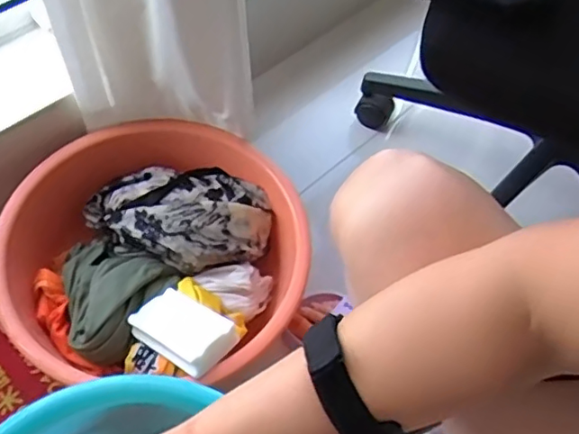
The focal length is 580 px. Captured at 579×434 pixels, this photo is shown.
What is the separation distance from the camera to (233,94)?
70.2cm

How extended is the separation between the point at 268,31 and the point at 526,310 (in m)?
0.767

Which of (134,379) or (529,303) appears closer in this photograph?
(529,303)

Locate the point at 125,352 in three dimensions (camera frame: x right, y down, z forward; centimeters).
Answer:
(-18.5, 15.3, 65.8)

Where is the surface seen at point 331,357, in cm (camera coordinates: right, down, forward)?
(2.2, 7.3, 30.3)

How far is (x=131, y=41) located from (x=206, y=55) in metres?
0.092

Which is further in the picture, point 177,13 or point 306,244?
point 306,244

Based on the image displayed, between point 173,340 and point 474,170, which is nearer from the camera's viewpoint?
point 173,340

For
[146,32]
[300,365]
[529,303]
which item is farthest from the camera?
[146,32]

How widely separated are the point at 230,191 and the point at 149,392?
288 mm

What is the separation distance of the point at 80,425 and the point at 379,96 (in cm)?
62.5

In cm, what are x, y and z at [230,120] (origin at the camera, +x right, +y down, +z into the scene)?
(-7.6, -12.4, 74.4)

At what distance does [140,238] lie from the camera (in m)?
0.711

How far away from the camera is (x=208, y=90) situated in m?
0.687

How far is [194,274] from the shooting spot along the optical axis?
2.425 ft

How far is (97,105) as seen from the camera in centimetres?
72.8

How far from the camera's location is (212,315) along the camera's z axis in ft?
2.088

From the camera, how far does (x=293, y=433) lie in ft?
1.030

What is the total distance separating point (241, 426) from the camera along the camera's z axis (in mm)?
313

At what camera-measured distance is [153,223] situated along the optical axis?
709 mm

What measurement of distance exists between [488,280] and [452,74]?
284mm

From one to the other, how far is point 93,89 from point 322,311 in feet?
1.310

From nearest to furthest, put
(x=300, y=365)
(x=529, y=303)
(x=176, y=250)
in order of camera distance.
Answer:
(x=529, y=303) → (x=300, y=365) → (x=176, y=250)
